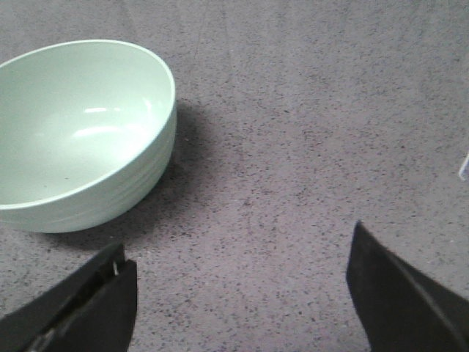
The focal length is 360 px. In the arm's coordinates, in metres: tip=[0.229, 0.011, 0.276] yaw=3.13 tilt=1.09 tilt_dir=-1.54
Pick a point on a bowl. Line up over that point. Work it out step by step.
Bowl: pixel (89, 108)
Going straight down, the gripper lands: below the picture
Gap right in the picture ≈ -0.168 m
Gap up in the picture ≈ 0.250 m
Picture right, in the arm's axes = (cos(yaw), sin(yaw)) = (cos(3.13), sin(3.13)) = (-1.000, 0.012)
Picture up, in the arm's axes = (-sin(yaw), cos(yaw)) = (-0.012, -1.000)
Move = gap right * picture right + gap up * picture up = -0.168 * (-1.000, 0.012) + 0.250 * (-0.012, -1.000) = (0.165, -0.252) m
Goal = tip + move = (0.229, 0.011) + (0.165, -0.252) = (0.394, -0.241) m
Distance to move = sqrt(0.165^2 + (-0.252)^2) = 0.301 m
Lined up already (within 0.02 m)? 0.301 >= 0.02, so no
